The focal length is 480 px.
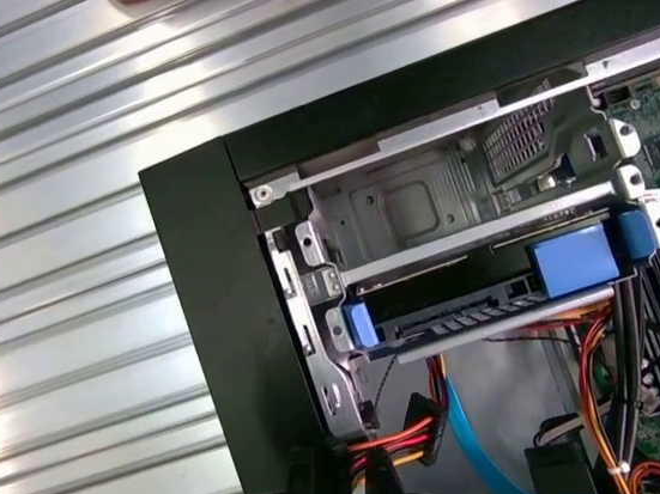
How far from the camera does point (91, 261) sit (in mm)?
351

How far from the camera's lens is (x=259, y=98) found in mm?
346

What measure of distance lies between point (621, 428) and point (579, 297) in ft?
0.355

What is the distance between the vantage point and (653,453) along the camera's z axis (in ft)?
0.995

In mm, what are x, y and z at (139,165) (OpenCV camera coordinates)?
(-143, -61, 351)

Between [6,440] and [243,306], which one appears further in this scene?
[6,440]

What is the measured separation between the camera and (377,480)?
126 millimetres

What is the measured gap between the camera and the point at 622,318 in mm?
248

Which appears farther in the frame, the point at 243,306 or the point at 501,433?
the point at 501,433

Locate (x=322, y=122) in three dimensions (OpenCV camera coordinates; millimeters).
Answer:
(-3, -44, 168)

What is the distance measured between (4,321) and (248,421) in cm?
29.1

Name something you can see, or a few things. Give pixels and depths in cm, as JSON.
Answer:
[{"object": "disk", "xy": [489, 310], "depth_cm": 18.7}]

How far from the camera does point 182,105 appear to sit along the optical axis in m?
0.350

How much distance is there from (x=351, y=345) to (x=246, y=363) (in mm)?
40

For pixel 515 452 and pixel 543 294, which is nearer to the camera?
pixel 543 294

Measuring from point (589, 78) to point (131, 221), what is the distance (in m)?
0.303

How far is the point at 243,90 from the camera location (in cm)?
34.7

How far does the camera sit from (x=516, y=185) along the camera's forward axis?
281 millimetres
